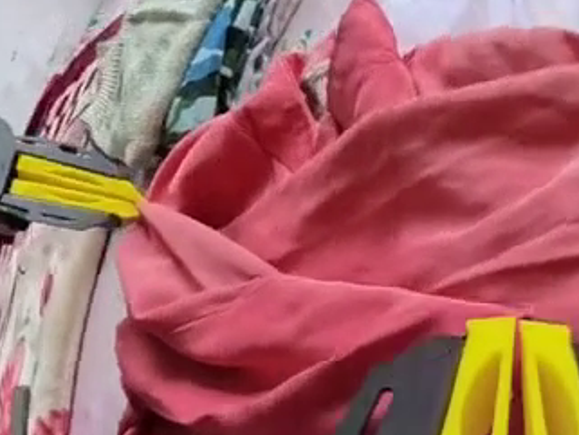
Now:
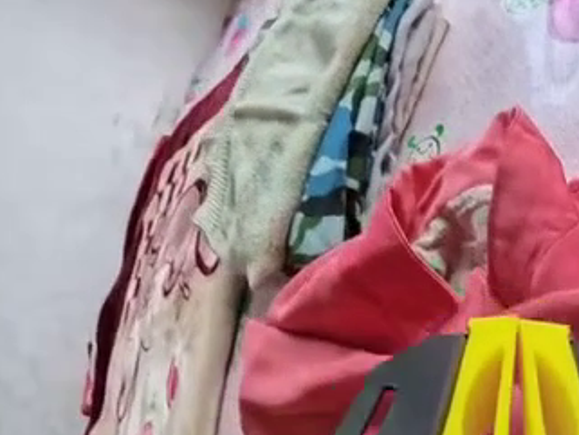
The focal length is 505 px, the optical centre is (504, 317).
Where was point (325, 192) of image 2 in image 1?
[201, 76]
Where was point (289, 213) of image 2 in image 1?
[168, 97]
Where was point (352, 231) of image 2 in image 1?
[222, 110]
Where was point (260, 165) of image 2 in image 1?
[147, 59]
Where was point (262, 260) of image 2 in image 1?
[139, 140]
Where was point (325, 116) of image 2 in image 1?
[210, 15]
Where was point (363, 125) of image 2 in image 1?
[241, 23]
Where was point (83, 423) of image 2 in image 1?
out of view
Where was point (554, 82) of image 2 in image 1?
out of view
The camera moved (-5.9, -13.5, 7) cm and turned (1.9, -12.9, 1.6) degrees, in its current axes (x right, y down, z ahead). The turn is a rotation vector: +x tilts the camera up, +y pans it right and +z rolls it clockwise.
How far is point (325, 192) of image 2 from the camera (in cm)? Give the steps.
Same point in image 1: (201, 76)
Lens distortion: too large to triangulate
Depth by eye ≈ 55.4 cm
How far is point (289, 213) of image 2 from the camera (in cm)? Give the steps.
Same point in image 1: (168, 97)
Lens distortion: too large to triangulate
Depth by eye ≈ 58.0 cm
